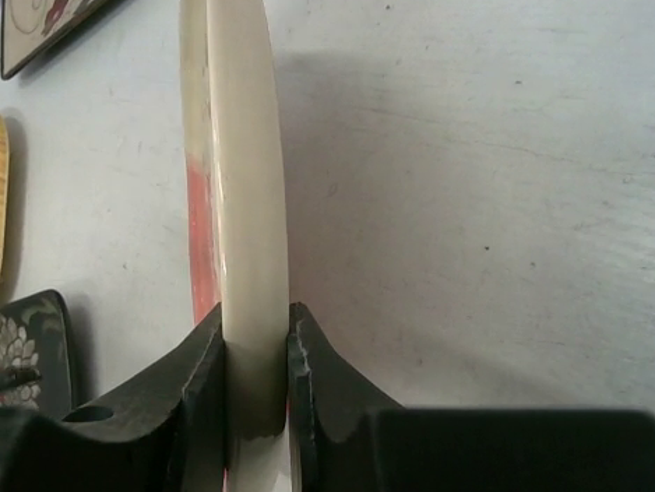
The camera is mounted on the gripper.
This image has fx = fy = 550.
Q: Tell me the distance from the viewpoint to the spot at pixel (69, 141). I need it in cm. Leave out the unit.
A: 42.3
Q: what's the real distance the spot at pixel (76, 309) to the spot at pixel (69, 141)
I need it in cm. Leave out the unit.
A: 13.7
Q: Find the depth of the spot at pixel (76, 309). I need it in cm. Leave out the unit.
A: 38.6
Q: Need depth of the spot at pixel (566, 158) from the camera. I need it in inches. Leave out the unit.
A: 8.0
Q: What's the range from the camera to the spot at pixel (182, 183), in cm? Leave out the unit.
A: 33.1
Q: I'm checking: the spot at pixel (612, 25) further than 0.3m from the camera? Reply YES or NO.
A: NO.
